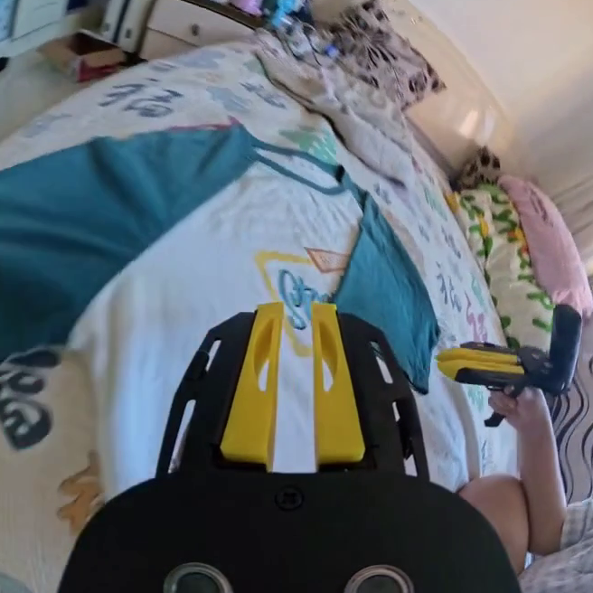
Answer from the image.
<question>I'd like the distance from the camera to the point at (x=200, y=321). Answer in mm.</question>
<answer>About 226 millimetres from the camera.</answer>
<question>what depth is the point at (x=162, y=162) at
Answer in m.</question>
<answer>0.270 metres from the camera.</answer>
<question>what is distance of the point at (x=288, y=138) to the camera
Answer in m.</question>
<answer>About 0.456 metres.</answer>
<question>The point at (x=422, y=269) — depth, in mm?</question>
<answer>Somewhere near 568 millimetres.</answer>
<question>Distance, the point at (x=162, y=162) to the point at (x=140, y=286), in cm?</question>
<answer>They're about 17.7 centimetres apart.</answer>
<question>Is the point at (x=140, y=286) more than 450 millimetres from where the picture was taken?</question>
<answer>No.</answer>
